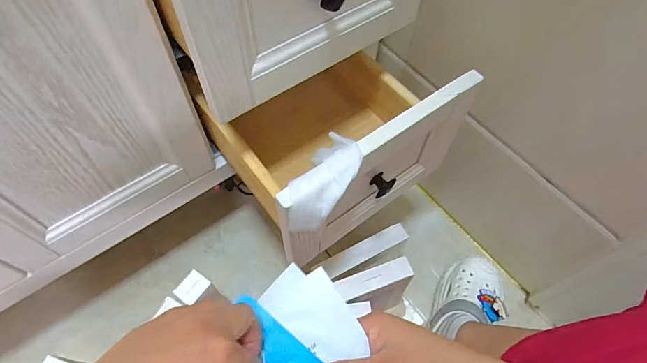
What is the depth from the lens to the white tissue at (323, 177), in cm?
39.7
